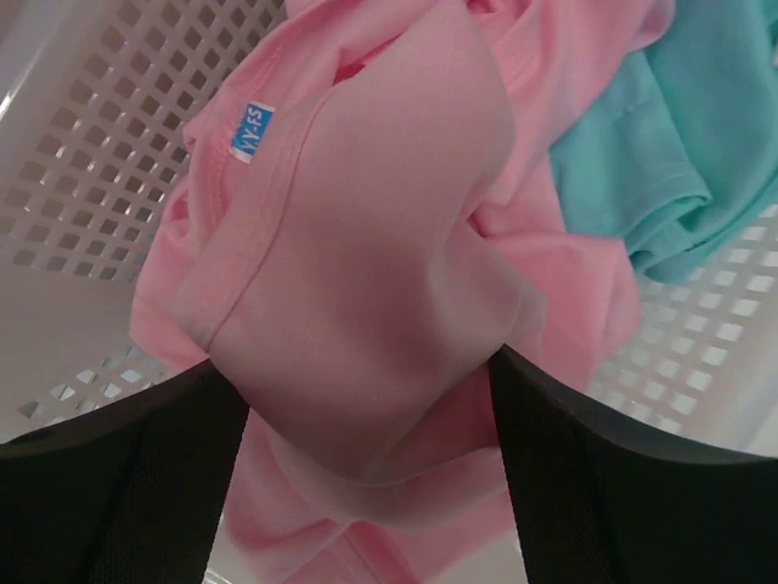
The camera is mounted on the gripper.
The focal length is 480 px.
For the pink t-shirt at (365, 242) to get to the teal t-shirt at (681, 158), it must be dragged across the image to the right.
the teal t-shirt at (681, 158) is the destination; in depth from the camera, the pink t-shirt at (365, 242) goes farther
